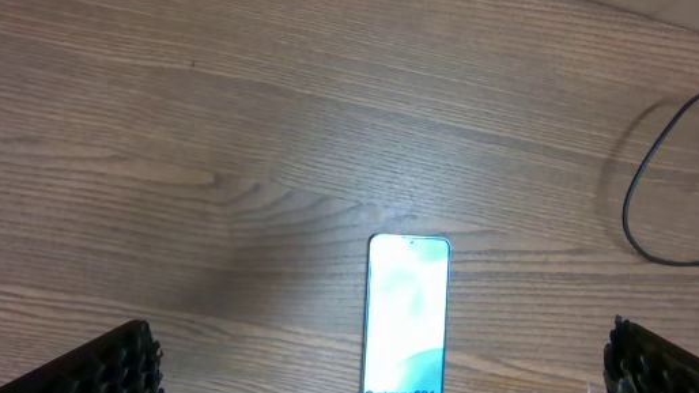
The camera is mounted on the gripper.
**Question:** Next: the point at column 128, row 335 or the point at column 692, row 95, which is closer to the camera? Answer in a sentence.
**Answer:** Of the two, the point at column 128, row 335 and the point at column 692, row 95, the one nearest the camera is the point at column 128, row 335.

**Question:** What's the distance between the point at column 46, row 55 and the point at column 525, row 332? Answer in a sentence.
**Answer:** The actual distance between the point at column 46, row 55 and the point at column 525, row 332 is close to 49.7 cm.

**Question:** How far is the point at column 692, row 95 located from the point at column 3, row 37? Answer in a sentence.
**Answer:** From the point at column 692, row 95 to the point at column 3, row 37 it is 66.5 cm.

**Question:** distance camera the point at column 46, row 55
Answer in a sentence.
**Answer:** In camera coordinates, the point at column 46, row 55 has a depth of 38.3 cm.

